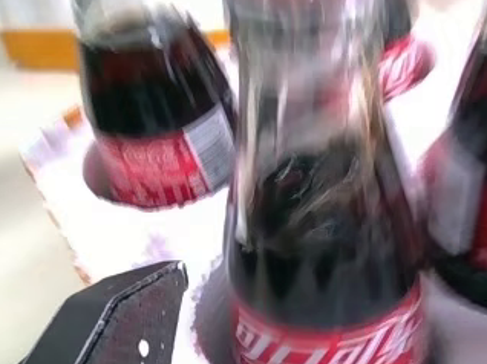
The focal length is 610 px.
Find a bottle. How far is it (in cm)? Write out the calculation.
Position in the image: (153, 81)
Edges: (79, 52), (189, 18)
Size in the image = √((189 − 79)² + (52 − 18)²) = 115 px
Real size ≈ 4.0 cm
Distance = focal length × real size / size in the image = 610 × 4.0 / 115 = 21.2 cm
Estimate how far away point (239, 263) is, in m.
0.14
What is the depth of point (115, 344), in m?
0.07
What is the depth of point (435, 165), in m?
0.17
